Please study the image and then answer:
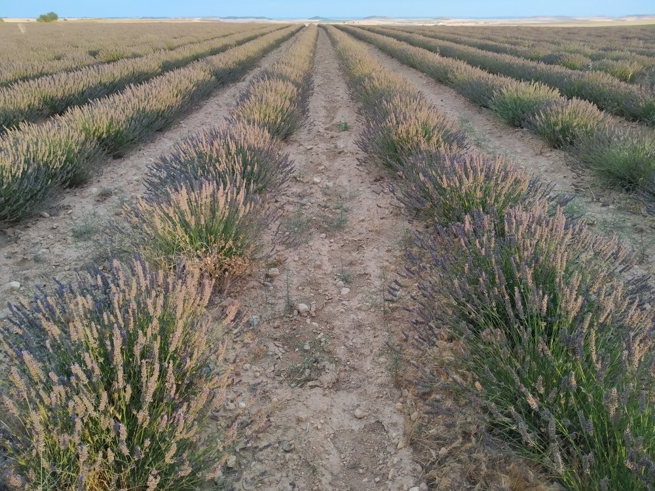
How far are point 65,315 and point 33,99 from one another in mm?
7158

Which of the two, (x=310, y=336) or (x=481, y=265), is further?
(x=310, y=336)

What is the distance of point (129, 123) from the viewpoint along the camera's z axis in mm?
6312

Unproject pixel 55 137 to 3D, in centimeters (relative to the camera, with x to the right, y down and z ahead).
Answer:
(-317, -125, 489)

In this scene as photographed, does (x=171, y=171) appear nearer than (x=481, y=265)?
No

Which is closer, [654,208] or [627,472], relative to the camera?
[627,472]

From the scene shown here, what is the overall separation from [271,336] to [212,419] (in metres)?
0.76

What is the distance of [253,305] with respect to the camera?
10.2ft

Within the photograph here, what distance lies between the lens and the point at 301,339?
2818 mm

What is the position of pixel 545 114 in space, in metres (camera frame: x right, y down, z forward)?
(3.37, -2.02, 6.48)

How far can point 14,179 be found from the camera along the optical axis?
13.1 ft

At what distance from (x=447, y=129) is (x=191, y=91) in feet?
18.9

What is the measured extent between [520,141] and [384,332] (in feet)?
18.2

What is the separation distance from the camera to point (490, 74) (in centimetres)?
1076

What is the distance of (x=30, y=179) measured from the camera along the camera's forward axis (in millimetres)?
4043

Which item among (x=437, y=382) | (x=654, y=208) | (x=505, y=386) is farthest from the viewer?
(x=654, y=208)

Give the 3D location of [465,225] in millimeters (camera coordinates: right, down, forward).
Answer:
(803, -116, 2449)

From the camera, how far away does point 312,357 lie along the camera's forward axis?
8.70 ft

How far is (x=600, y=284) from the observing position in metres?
2.11

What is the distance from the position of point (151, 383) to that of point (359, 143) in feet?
16.3

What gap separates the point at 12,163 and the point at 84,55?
1165 cm

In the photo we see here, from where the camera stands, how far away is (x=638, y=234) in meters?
3.90

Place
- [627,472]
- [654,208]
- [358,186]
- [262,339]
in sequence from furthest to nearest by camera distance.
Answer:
[358,186], [654,208], [262,339], [627,472]
